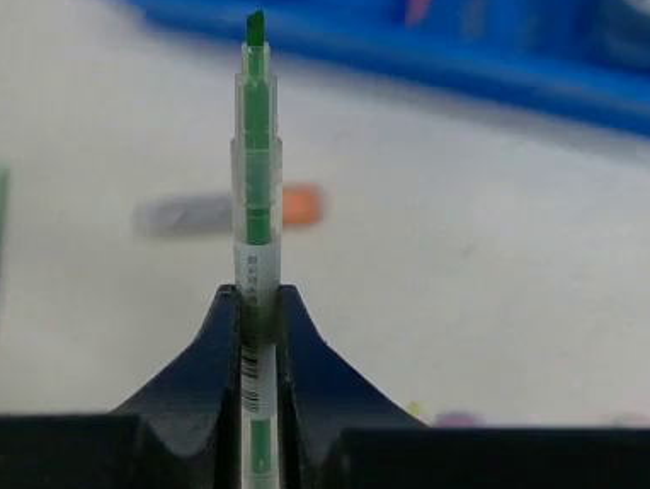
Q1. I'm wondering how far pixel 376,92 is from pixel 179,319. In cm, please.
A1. 18.3 cm

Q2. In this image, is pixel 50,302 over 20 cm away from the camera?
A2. Yes

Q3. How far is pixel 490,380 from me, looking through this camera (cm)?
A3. 38.3 cm

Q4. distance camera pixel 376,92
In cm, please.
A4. 39.7 cm

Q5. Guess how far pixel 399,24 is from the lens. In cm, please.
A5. 39.0 cm

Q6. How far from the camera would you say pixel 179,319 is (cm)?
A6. 41.3 cm

